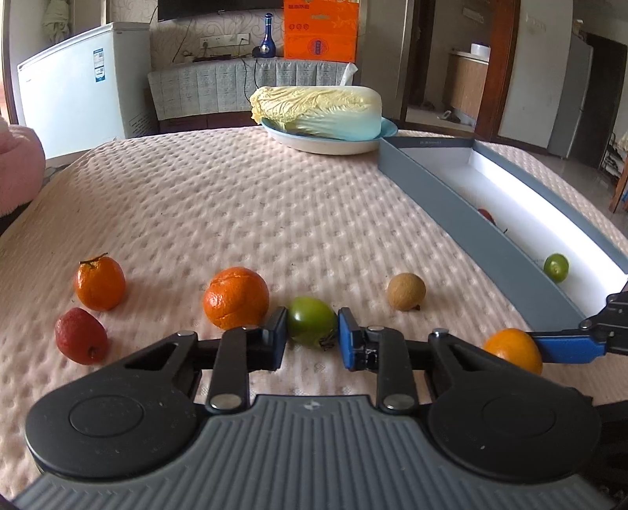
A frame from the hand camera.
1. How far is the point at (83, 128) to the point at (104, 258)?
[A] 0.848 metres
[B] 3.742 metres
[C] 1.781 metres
C
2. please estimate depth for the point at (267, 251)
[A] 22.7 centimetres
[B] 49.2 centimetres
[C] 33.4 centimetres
A
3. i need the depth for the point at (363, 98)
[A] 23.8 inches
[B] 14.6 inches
B
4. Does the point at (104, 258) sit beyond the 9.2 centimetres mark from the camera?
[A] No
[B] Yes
B
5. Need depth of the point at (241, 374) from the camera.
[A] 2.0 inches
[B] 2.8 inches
B
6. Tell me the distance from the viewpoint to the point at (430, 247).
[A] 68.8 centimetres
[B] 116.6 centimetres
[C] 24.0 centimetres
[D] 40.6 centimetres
C
